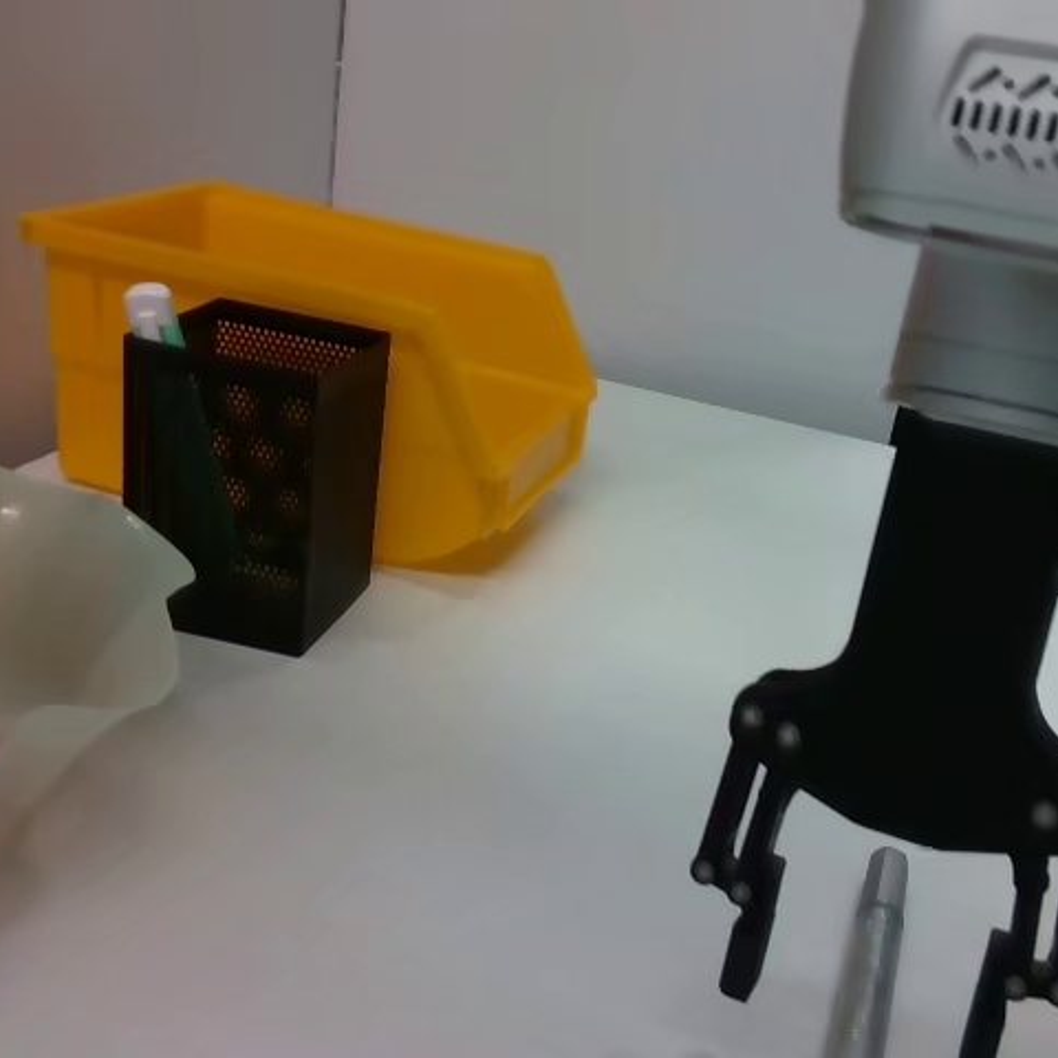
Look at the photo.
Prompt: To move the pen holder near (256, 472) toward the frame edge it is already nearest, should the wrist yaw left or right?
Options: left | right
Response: right

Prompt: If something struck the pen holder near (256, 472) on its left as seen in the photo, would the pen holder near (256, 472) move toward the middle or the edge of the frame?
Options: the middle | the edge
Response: the middle

